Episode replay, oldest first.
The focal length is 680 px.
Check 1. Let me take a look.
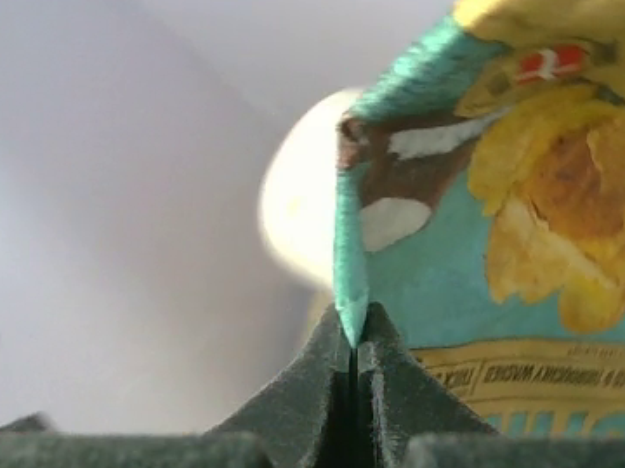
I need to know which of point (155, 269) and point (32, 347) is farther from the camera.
point (155, 269)
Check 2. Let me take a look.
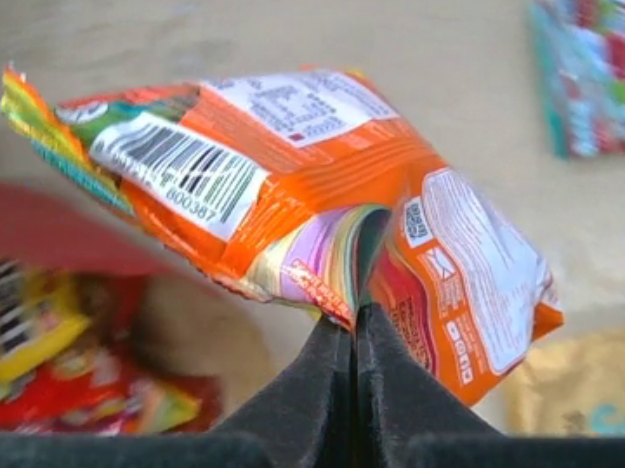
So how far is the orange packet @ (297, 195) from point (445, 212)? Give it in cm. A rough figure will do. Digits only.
5
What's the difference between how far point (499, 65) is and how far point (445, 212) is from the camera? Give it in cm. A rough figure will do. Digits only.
36
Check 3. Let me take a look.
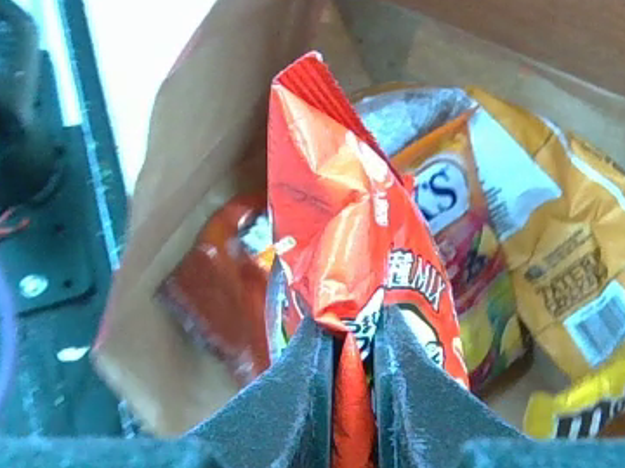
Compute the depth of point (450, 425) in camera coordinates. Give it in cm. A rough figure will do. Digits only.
8
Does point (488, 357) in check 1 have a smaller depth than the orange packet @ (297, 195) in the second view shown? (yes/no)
No.
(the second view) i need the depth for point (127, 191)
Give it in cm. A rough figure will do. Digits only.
14
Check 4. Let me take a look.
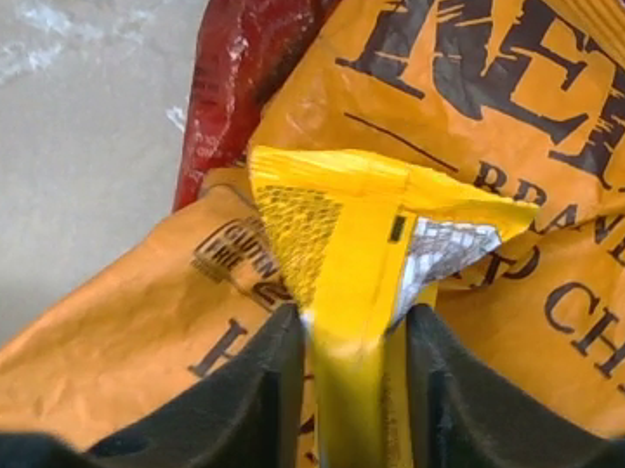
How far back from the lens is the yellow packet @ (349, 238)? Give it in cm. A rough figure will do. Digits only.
14
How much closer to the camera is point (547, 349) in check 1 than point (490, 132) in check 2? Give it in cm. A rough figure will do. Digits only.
34
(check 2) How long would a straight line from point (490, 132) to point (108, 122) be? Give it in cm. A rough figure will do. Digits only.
41
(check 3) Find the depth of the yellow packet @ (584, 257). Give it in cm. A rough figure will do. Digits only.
38
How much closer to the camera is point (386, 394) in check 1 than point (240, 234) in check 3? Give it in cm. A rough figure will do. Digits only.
27
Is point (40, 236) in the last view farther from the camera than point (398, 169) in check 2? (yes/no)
Yes.
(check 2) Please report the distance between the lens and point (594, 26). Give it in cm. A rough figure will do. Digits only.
49
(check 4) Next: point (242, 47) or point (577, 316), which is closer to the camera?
point (577, 316)
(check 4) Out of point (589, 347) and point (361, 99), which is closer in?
point (589, 347)
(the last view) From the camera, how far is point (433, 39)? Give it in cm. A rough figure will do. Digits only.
17
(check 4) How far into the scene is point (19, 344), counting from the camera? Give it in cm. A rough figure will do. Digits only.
17
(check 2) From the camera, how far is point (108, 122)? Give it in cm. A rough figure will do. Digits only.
15
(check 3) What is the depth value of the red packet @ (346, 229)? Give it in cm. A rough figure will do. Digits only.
13
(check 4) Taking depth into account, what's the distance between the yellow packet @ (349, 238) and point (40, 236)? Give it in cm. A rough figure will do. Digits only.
16
